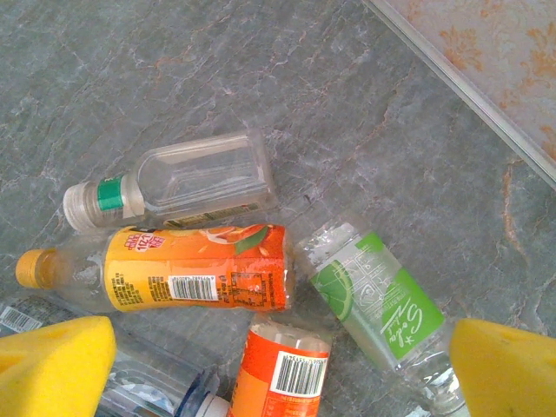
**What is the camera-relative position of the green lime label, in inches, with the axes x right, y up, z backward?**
(2.3, -2.5, -8.4)

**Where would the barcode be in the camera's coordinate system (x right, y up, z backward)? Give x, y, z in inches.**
(0.0, -3.9, -8.1)

